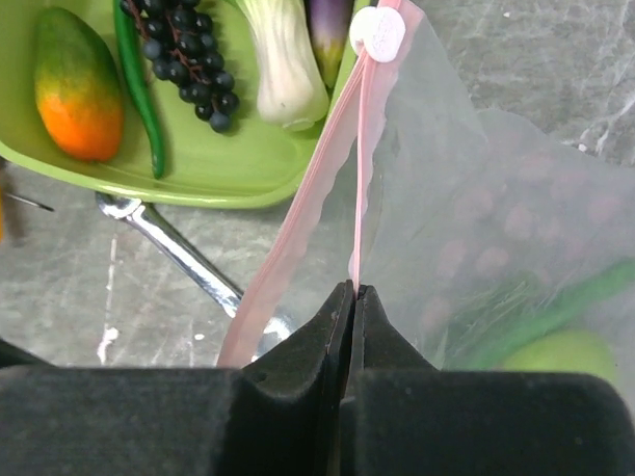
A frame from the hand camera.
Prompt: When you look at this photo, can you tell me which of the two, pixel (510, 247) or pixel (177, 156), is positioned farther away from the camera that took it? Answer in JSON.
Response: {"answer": "pixel (177, 156)"}

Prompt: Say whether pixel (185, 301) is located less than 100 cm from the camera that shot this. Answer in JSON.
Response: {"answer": true}

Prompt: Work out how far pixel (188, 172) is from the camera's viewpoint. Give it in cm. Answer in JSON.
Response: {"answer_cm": 41}

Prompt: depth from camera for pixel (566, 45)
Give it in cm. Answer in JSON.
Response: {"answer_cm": 36}

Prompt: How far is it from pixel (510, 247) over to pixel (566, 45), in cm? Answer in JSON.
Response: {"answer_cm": 18}

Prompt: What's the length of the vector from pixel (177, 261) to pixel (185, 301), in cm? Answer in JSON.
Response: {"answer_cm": 4}

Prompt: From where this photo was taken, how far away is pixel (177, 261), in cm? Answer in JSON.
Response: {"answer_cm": 41}

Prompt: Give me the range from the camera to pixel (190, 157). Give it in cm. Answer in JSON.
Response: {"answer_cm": 41}

